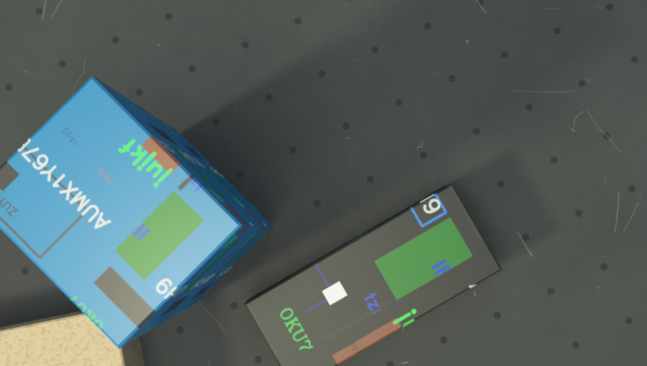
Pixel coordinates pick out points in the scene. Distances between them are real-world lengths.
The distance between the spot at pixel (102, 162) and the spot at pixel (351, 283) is 16 centimetres.
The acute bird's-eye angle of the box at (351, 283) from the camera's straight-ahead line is 60°.
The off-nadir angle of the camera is 3°.
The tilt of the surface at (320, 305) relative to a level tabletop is 0°.
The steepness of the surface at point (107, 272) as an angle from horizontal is 0°.
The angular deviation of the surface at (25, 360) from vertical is 90°.
